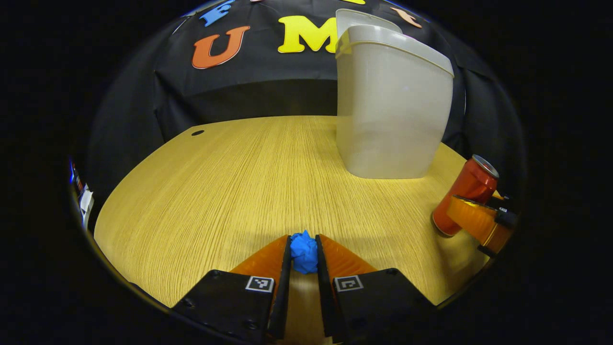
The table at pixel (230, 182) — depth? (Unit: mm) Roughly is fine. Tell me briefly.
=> About 219 millimeters from the camera.
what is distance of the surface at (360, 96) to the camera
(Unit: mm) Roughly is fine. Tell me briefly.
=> The camera is 164 millimeters from the surface at (360, 96).
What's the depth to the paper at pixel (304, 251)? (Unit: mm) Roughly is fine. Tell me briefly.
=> Approximately 113 millimeters.
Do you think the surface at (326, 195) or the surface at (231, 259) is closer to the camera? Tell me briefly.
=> That's the surface at (231, 259).
